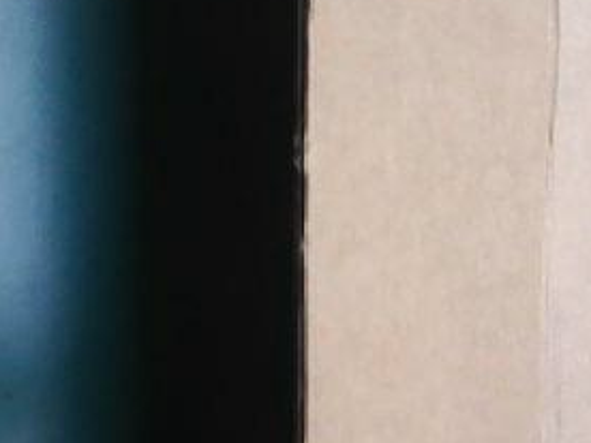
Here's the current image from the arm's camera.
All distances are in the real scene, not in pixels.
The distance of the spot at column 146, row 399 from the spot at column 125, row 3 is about 6 centimeters.
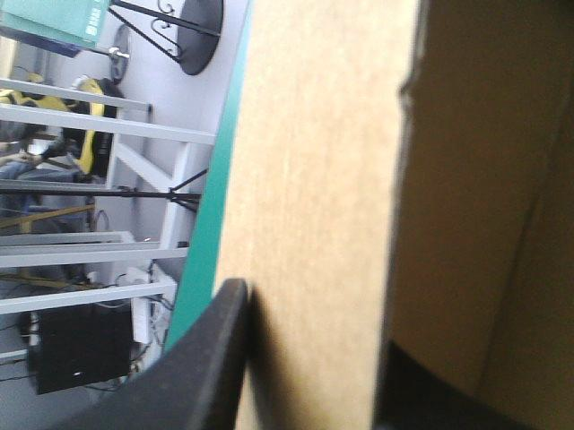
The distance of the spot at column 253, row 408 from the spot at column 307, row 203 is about 5 centimeters.
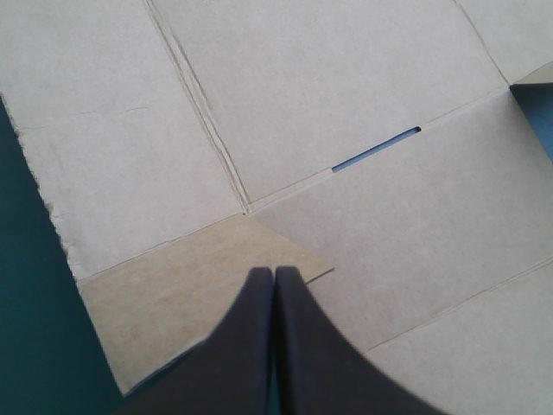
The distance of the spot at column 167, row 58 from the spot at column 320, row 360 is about 24 centimeters.
